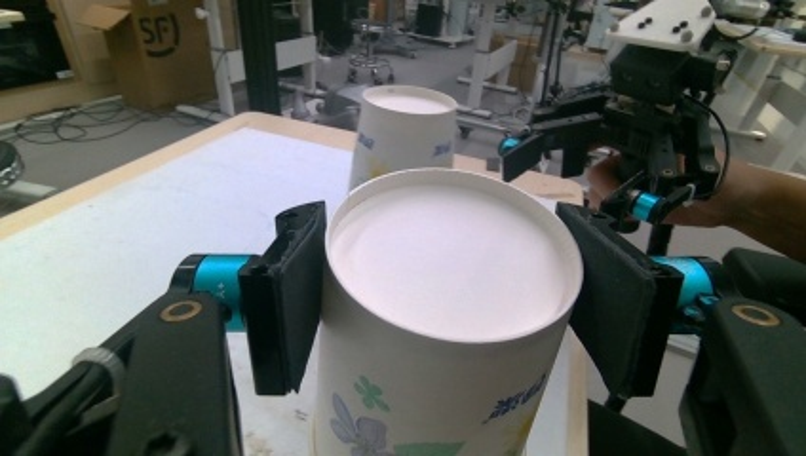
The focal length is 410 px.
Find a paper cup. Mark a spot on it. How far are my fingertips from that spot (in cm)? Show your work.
Where the fingertips would meet: pixel (438, 255), depth ≈ 11.4 cm
Paper cup: pixel (455, 274), depth ≈ 8.3 cm
Forward = object depth − fingertip depth = 8.3 − 11.4 = -3.1 cm
Right of the fingertips ≈ 0.1 cm
Down from the fingertips ≈ 0.2 cm
Distance = √(forward² + right² + down²) = √((-3.1)² + 0.1² + 0.2²) = 3.1 cm
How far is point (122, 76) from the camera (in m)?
2.237
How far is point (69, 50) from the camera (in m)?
2.150
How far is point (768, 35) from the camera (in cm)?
211.9
